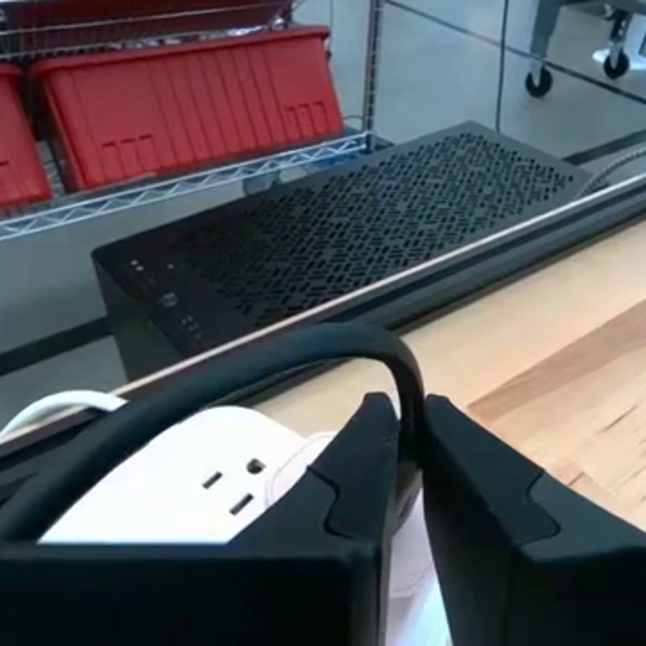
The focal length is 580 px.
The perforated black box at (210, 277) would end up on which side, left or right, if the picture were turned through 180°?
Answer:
right
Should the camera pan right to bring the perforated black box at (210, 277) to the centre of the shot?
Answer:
no
